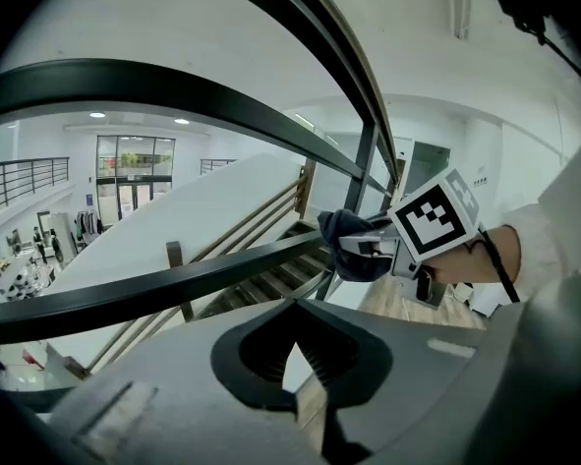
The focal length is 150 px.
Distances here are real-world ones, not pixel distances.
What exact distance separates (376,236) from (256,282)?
1.993 meters

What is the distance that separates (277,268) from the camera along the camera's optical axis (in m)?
2.012

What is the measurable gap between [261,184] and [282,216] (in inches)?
24.74

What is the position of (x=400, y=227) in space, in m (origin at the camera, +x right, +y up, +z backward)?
(0.116, 0.004, -0.135)

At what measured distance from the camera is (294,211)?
2.503 m

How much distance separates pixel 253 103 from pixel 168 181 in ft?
26.085

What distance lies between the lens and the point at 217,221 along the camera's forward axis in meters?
1.598

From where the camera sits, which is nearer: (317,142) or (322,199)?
(317,142)

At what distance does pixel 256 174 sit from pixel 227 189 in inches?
16.38

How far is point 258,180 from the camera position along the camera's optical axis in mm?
1805

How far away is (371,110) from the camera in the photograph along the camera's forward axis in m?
0.286

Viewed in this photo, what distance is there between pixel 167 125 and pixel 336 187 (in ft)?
22.265

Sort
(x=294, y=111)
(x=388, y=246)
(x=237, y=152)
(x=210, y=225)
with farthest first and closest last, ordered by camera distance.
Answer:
(x=237, y=152)
(x=294, y=111)
(x=210, y=225)
(x=388, y=246)

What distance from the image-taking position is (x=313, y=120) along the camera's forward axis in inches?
130.53

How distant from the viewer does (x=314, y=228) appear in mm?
2306

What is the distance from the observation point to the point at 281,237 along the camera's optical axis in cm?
239.7

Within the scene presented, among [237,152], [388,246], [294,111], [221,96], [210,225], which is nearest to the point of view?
[221,96]

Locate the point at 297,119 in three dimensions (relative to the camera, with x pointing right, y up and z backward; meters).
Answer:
(0.162, 2.746, -3.063)

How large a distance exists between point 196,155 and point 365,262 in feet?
26.098

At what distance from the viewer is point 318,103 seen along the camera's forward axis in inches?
77.94

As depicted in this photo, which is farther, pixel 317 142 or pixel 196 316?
pixel 196 316

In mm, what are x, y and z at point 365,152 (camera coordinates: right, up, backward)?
(212, 226, -363)
